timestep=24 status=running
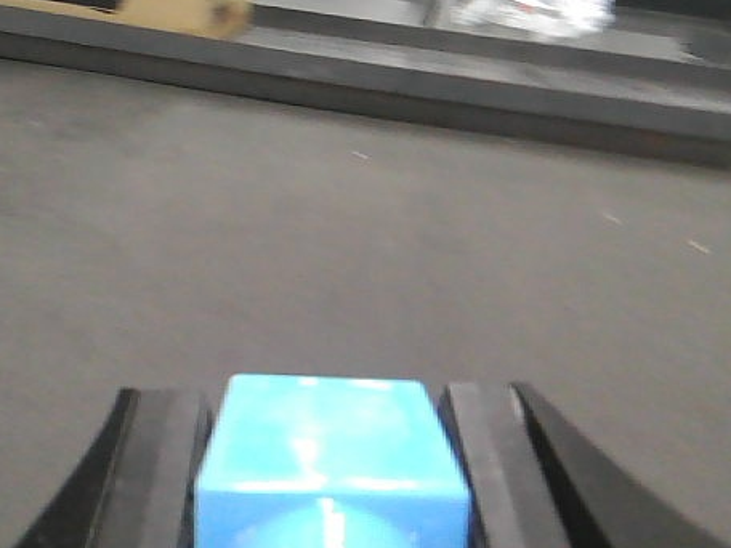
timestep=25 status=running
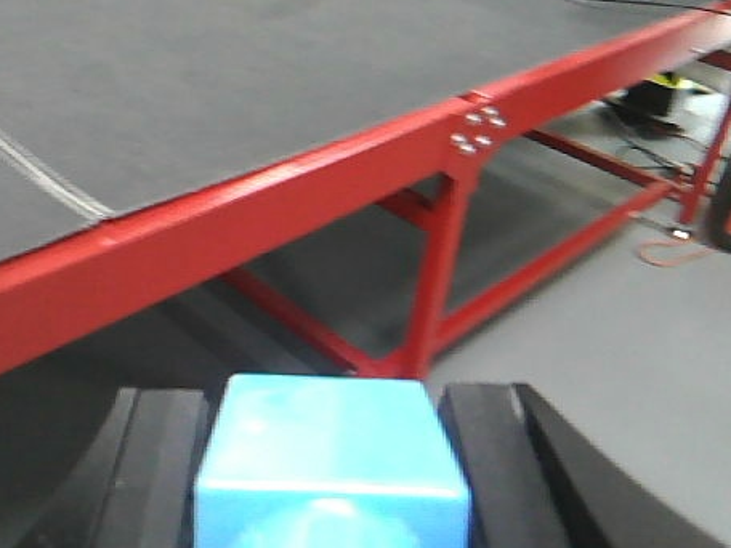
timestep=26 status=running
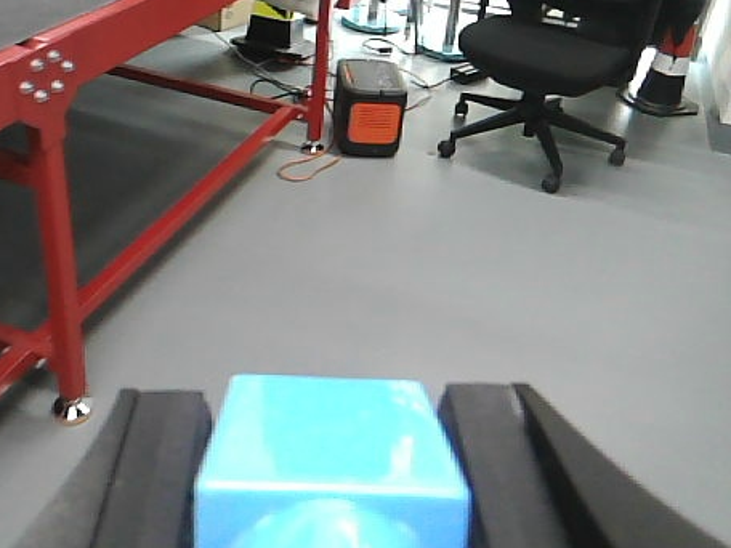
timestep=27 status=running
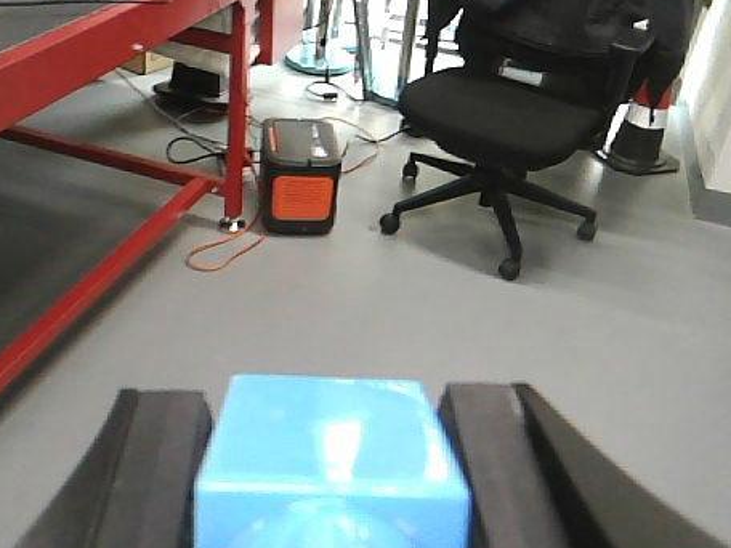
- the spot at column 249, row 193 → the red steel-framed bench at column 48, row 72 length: 1181mm
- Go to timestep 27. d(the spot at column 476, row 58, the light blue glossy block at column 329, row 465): 2428mm
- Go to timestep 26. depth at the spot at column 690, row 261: 2280mm
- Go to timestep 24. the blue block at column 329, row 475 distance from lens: 95mm
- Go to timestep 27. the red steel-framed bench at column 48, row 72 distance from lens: 1231mm
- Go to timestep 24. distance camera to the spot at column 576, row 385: 701mm
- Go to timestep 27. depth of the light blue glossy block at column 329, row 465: 90mm
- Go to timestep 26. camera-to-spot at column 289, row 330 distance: 1845mm
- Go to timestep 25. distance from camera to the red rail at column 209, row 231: 852mm
